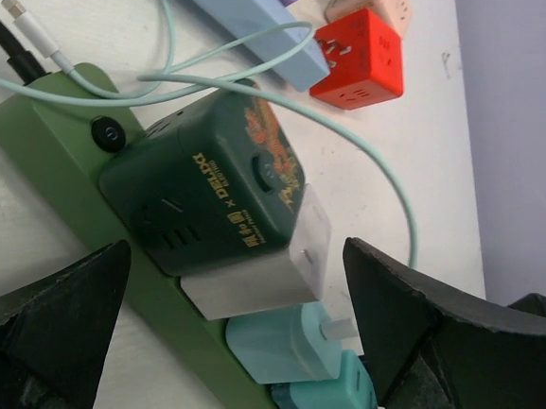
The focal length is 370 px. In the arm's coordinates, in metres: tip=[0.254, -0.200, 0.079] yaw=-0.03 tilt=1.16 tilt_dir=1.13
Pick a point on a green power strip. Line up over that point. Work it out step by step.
Green power strip: pixel (44, 135)
Where the gripper would land: (237, 246)
Error right in the image ≈ -0.064 m
Error up in the image ≈ 0.039 m
Image right, in the arm's axes = (cos(yaw), sin(yaw)) = (cos(-0.03), sin(-0.03)) = (1.000, -0.030)
Image up, in the arm's axes = (-sin(yaw), cos(yaw)) = (0.030, 1.000)
Move = error right * image right + error up * image up = -0.064 * (1.000, -0.030) + 0.039 * (0.030, 1.000) = (-0.063, 0.041) m
Goal = tip + move = (0.254, -0.200) + (-0.063, 0.041) = (0.191, -0.159) m
Distance to move = sqrt((-0.063)^2 + 0.041^2) = 0.075 m
Lined up before moving (within 0.02 m)? 0.075 >= 0.02, so no
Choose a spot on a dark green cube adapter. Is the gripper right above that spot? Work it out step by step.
Dark green cube adapter: pixel (206, 191)
Where the gripper would land: (237, 246)
Error right in the image ≈ -0.024 m
Error up in the image ≈ 0.018 m
Image right, in the arm's axes = (cos(yaw), sin(yaw)) = (cos(-0.03), sin(-0.03)) = (1.000, -0.030)
Image up, in the arm's axes = (-sin(yaw), cos(yaw)) = (0.030, 1.000)
Move = error right * image right + error up * image up = -0.024 * (1.000, -0.030) + 0.018 * (0.030, 1.000) = (-0.023, 0.019) m
Goal = tip + move = (0.254, -0.200) + (-0.023, 0.019) = (0.231, -0.181) m
Distance to move = sqrt((-0.023)^2 + 0.019^2) = 0.030 m
Lined up (within 0.02 m)? 0.030 >= 0.02, so no
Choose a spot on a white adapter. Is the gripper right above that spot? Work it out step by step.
White adapter: pixel (282, 279)
Where the gripper would land: (237, 246)
Error right in the image ≈ 0.009 m
Error up in the image ≈ -0.013 m
Image right, in the arm's axes = (cos(yaw), sin(yaw)) = (cos(-0.03), sin(-0.03)) = (1.000, -0.030)
Image up, in the arm's axes = (-sin(yaw), cos(yaw)) = (0.030, 1.000)
Move = error right * image right + error up * image up = 0.009 * (1.000, -0.030) + (-0.013) * (0.030, 1.000) = (0.009, -0.013) m
Goal = tip + move = (0.254, -0.200) + (0.009, -0.013) = (0.263, -0.213) m
Distance to move = sqrt(0.009^2 + (-0.013)^2) = 0.016 m
Lined up (within 0.02 m)? 0.016 < 0.02, so yes
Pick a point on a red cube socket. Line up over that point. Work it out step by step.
Red cube socket: pixel (360, 45)
Where the gripper would land: (237, 246)
Error right in the image ≈ 0.142 m
Error up in the image ≈ 0.152 m
Image right, in the arm's axes = (cos(yaw), sin(yaw)) = (cos(-0.03), sin(-0.03)) = (1.000, -0.030)
Image up, in the arm's axes = (-sin(yaw), cos(yaw)) = (0.030, 1.000)
Move = error right * image right + error up * image up = 0.142 * (1.000, -0.030) + 0.152 * (0.030, 1.000) = (0.147, 0.148) m
Goal = tip + move = (0.254, -0.200) + (0.147, 0.148) = (0.401, -0.052) m
Distance to move = sqrt(0.147^2 + 0.148^2) = 0.209 m
Lined up before moving (within 0.02 m)? 0.209 >= 0.02, so no
